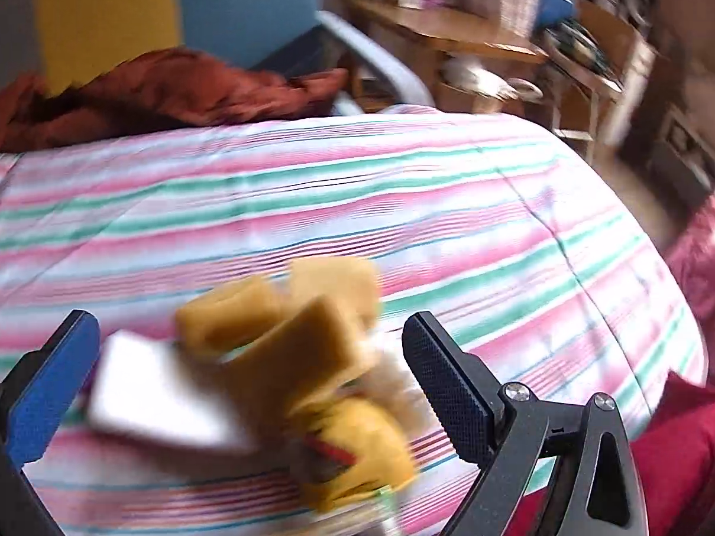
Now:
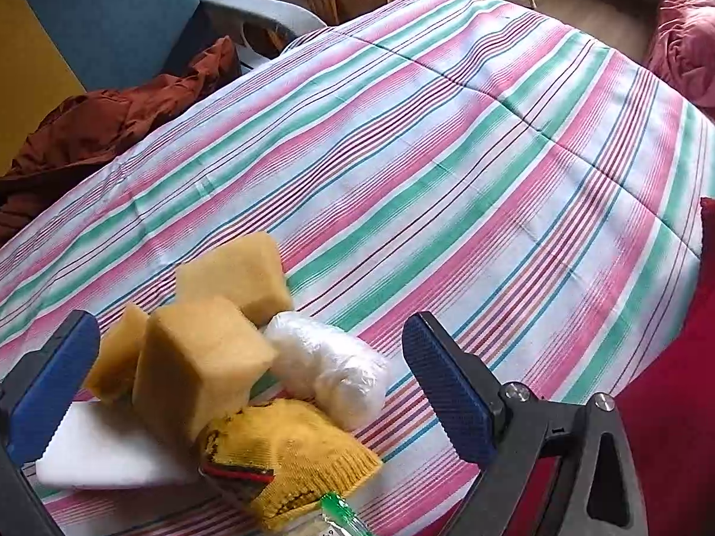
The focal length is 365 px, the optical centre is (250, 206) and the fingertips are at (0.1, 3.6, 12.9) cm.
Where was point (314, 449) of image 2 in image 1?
[392, 446]
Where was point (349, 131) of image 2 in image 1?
[444, 209]
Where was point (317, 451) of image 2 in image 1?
[393, 448]
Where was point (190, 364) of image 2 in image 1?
[338, 344]
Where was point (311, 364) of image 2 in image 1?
[396, 380]
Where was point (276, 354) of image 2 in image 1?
[373, 364]
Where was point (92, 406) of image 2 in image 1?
[178, 354]
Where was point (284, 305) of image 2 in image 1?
[374, 325]
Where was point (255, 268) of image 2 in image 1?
[360, 287]
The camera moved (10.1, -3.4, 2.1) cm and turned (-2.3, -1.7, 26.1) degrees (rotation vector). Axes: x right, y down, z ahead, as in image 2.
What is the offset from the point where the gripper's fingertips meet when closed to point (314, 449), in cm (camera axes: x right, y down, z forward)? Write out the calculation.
Same point in image 1: (392, 446)
Lens distortion: too large to triangulate
Estimated depth: about 13.8 cm
Right of the camera: about 2.9 cm
Down from the camera: about 11.1 cm
From the fingertips = (right, down, depth) - fingertips = (2.9, 11.1, 13.8) - (0.1, 3.6, 12.9) = (2.8, 7.5, 0.9) cm
Would closing now pinch that exact spot? no
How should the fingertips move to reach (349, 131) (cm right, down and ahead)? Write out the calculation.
Same point in image 1: (444, 209)
Lens distortion: too large to triangulate
Estimated depth: about 31.4 cm
Right of the camera: about 8.9 cm
Down from the camera: about -6.8 cm
From the fingertips = (right, down, depth) - fingertips = (8.9, -6.8, 31.4) - (0.1, 3.6, 12.9) = (8.8, -10.4, 18.5) cm
Would closing now pinch that exact spot? no
